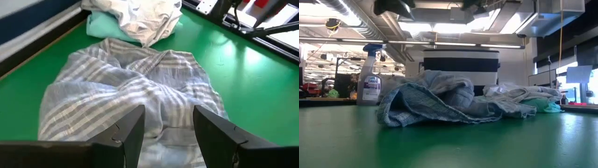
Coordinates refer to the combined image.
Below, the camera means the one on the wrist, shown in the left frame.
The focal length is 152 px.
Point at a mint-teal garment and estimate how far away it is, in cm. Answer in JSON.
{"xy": [105, 28], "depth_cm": 43.1}
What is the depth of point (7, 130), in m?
0.298
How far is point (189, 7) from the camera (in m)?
0.593
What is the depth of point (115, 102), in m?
0.253
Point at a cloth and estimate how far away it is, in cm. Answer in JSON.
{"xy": [168, 118], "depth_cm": 28.9}
